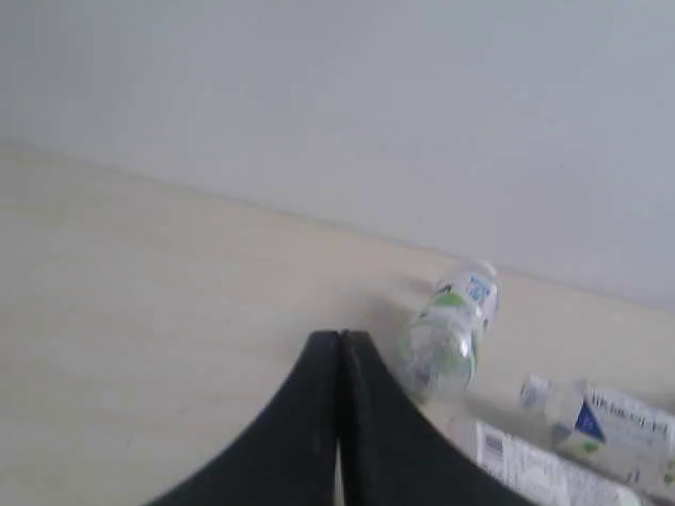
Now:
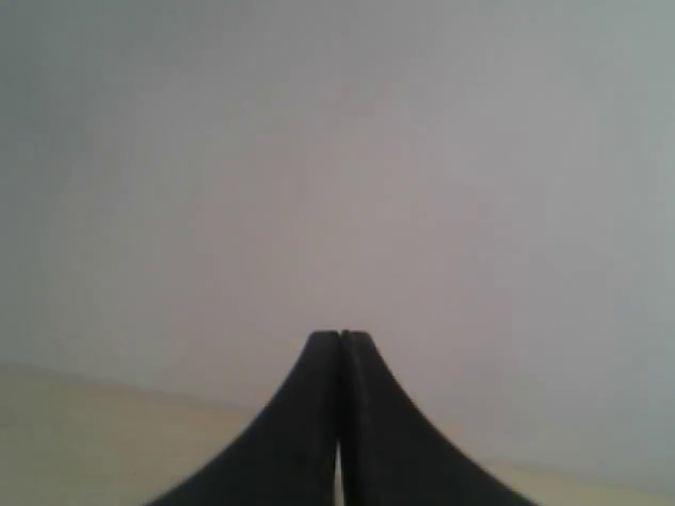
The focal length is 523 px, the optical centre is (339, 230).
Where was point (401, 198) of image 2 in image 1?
out of view
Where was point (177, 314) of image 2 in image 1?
[255, 92]
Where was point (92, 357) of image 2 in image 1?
[174, 141]
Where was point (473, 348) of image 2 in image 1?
[562, 127]
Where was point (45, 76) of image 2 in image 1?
out of view
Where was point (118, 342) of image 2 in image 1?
[199, 124]
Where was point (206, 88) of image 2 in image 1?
out of view
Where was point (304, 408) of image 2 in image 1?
on the gripper
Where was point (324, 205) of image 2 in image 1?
out of view
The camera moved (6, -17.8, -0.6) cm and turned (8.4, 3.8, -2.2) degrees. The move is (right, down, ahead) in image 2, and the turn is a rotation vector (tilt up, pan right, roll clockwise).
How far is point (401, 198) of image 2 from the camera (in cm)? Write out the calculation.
Match in image 1: out of view, so can't triangulate
Estimated depth ≈ 60.8 cm
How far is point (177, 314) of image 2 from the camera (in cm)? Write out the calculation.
Match in image 1: (255, 92)
Lens distortion: small
With the camera's turn undone = (255, 92) rotated by (-8.4, -3.8, 2.2) degrees = (226, 167)
Disparity in y = 167 - 314 = -147 px
Pixels from centre = 167 - 230 = -63 px
Depth = (focal length * move down - pixels from centre * move ahead) / disparity = (523 * (-17.8) - (-63) * (-0.6)) / (-147) = (-9309.4 - 37.8) / (-147) = -9347.2 / (-147) = 63.6 cm
